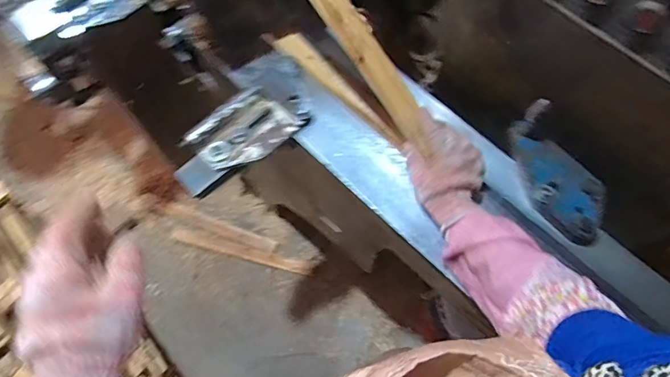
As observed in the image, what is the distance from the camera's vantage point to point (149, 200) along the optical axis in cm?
151.7

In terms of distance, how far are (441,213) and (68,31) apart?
28.85 inches

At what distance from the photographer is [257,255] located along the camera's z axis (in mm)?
1424

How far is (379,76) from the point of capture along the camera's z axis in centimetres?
63.7

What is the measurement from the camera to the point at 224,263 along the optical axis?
4.693ft

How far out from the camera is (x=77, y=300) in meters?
0.323

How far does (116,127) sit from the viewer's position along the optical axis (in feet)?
5.784

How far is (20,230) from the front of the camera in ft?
3.332

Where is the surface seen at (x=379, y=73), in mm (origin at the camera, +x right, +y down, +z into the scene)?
(62, -161, 635)

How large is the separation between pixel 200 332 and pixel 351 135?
926 millimetres

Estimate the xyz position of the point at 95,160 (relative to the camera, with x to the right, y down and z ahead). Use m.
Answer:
(-0.835, -0.097, 1.584)

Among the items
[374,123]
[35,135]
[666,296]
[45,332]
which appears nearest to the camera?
[45,332]

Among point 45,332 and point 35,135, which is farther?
point 35,135

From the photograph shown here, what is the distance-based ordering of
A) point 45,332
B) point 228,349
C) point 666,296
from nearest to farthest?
point 45,332 < point 666,296 < point 228,349

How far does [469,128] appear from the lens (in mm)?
693

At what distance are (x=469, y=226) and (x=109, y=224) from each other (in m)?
1.250

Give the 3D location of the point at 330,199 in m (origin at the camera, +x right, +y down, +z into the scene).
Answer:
(-0.008, 0.020, 0.866)

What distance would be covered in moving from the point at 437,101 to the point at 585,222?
0.905 ft

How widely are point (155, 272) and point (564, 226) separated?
1.200 metres

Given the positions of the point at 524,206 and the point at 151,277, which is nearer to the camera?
the point at 524,206

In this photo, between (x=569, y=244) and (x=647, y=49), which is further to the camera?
(x=569, y=244)

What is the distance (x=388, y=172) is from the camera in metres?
0.698

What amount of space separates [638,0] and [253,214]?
4.005ft
